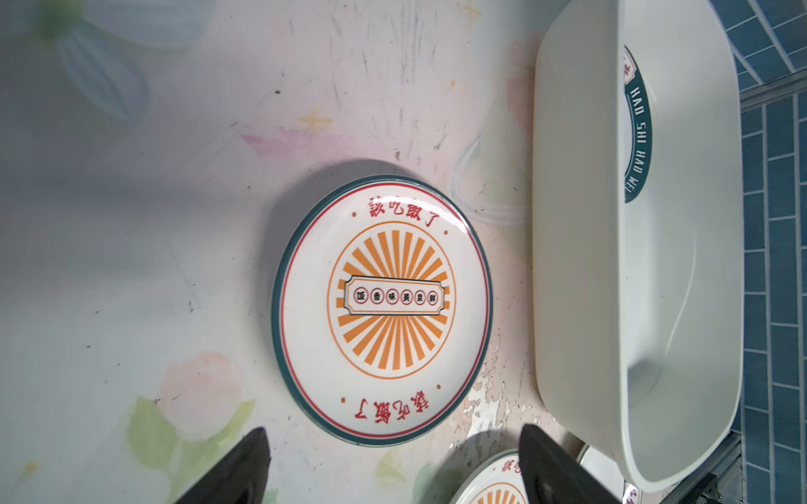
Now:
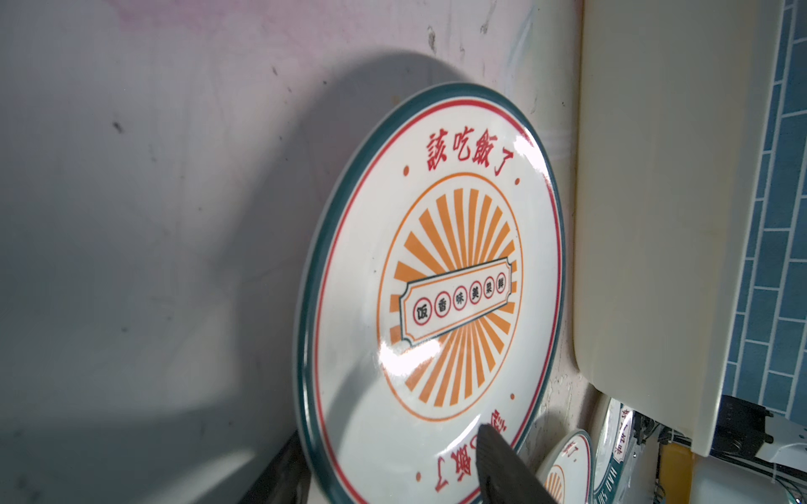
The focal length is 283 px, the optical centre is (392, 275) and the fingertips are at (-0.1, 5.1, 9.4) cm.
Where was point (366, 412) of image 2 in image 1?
[310, 338]
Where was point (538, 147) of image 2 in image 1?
[459, 213]
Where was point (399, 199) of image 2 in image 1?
[349, 228]
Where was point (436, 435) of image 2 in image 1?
[362, 382]
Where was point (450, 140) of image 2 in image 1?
[386, 202]
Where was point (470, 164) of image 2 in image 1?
[404, 217]
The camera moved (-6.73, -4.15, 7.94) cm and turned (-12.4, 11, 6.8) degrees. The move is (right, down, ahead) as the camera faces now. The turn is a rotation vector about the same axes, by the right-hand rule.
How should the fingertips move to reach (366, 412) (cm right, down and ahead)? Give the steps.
Same point in image 1: (310, 338)
Lens distortion: small
Corrected for the turn = (310, 338) rotated by (12.4, -11, -6.8) degrees = (255, 291)
Disparity in y = 291 − 412 = -121 px
Pixels from centre = 291 − 275 = 16 px
Depth = (focal length × move down − pixels from centre × move ahead) ÷ disparity = (283 × (-4.15) − 16 × 7.94) ÷ (-121) = (-1174.45 − 127.04) ÷ (-121) = -1301.49 ÷ (-121) = 10.8 cm
Right of the camera ≈ -1.0 cm
Down from the camera ≈ 4.8 cm
Offset = (right, down, depth) − fingertips = (-1.0, 4.8, 10.8) − (-0.1, 5.1, 9.4) = (-0.9, -0.3, 1.4) cm
Between the fingers? maybe
